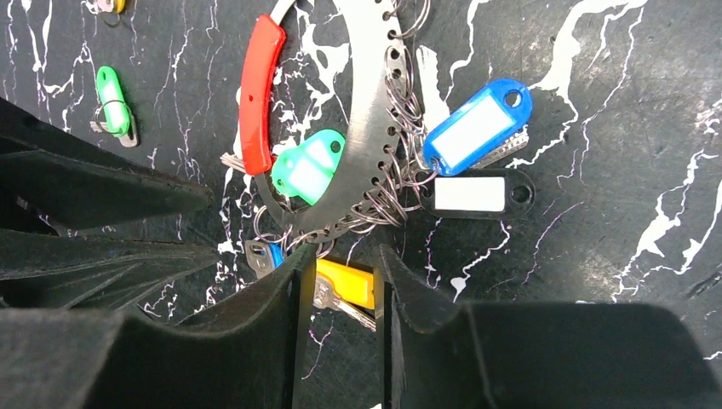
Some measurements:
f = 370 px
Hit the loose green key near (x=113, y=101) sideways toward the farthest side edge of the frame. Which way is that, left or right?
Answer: right
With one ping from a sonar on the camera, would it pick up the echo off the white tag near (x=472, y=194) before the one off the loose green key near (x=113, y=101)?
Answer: yes
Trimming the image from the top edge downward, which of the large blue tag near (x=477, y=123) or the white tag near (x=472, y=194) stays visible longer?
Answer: the white tag
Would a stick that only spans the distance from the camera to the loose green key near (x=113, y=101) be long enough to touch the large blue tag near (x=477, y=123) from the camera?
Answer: yes
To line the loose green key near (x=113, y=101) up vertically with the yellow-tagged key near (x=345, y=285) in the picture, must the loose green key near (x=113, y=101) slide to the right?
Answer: yes
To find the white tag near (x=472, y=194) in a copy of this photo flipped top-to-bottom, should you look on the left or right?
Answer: right
